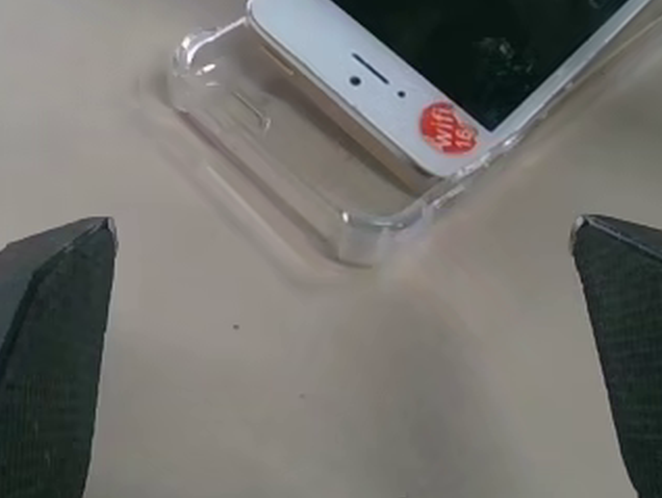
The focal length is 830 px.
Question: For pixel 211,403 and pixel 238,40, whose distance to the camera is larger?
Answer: pixel 238,40

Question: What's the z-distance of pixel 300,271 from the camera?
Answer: 13.8 centimeters

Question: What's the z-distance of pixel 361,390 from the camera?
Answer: 12.6 centimeters

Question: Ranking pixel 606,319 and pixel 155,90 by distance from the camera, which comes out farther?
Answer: pixel 155,90

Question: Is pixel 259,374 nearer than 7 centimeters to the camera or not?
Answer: no

